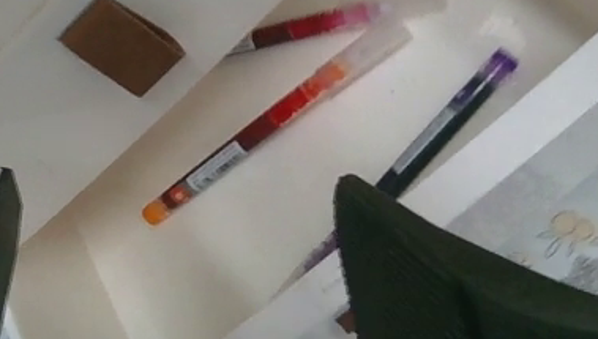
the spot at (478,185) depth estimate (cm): 19.7
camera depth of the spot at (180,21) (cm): 20.4
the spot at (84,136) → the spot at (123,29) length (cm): 5.0
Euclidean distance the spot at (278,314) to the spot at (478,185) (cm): 6.9
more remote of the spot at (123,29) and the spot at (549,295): spot at (123,29)
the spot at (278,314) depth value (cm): 21.2
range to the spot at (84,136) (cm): 22.1
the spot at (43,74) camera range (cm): 19.0
